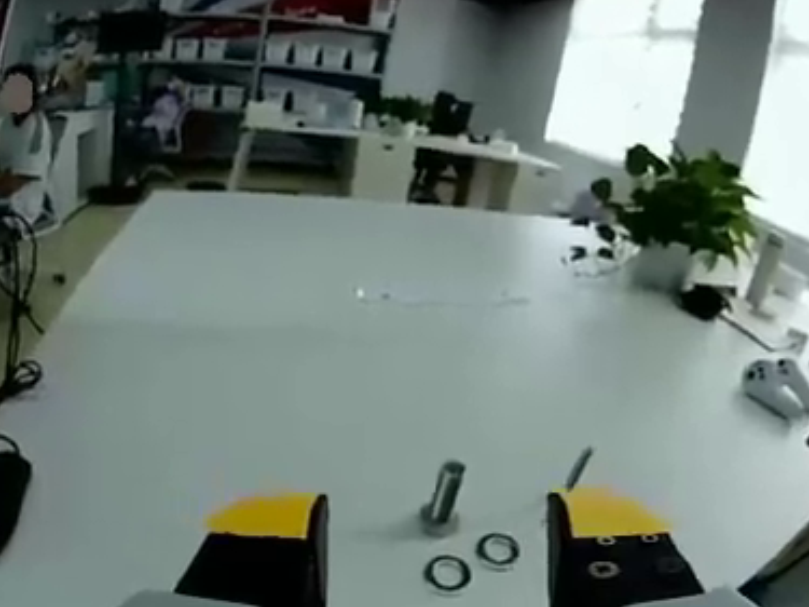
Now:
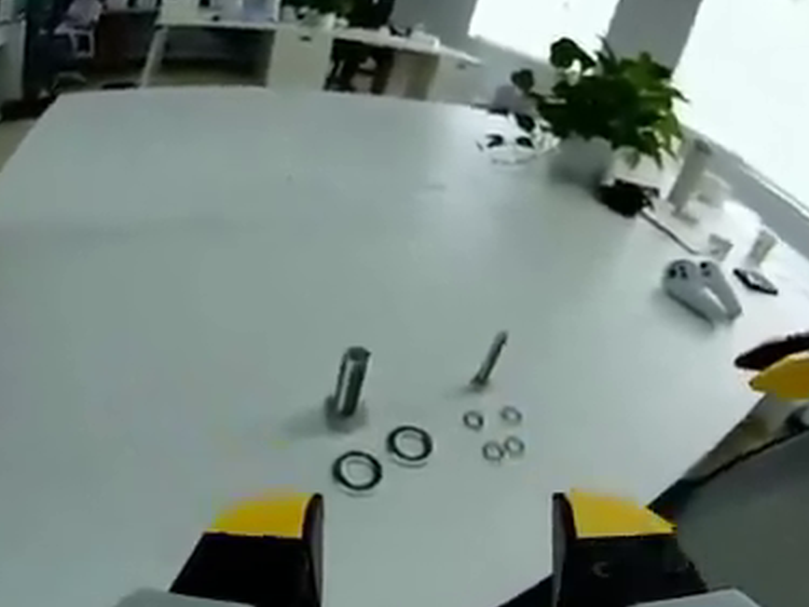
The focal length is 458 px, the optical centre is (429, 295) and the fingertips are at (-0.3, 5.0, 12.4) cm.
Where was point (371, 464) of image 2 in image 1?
[461, 567]
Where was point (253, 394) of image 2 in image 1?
[351, 498]
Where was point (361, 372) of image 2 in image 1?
[456, 484]
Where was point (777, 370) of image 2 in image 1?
out of view
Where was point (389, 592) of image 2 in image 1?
out of view
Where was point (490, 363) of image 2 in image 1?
[576, 475]
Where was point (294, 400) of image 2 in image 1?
[390, 506]
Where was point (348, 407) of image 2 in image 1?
[442, 515]
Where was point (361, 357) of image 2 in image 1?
[457, 470]
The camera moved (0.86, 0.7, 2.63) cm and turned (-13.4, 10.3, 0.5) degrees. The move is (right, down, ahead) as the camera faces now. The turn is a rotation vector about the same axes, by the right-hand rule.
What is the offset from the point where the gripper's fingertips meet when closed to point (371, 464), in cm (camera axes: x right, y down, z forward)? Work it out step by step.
In image 1: (461, 567)
Lens distortion: too large to triangulate
Depth by eye ≈ 31.1 cm
Right of the camera ≈ -4.2 cm
Down from the camera ≈ 12.1 cm
From the fingertips = (right, down, depth) − fingertips = (-4.2, 12.1, 31.1) − (-0.3, 5.0, 12.4) = (-3.9, 7.1, 18.7) cm
Is that point where the fingertips would close? no
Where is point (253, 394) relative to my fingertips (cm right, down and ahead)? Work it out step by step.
In image 1: (351, 498)
Lens distortion: too large to triangulate
Depth by eye ≈ 32.9 cm
Right of the camera ≈ -13.6 cm
Down from the camera ≈ 7.6 cm
From the fingertips = (right, down, depth) − fingertips = (-13.6, 7.6, 32.9) − (-0.3, 5.0, 12.4) = (-13.3, 2.6, 20.5) cm
Is that point where the fingertips would close? no
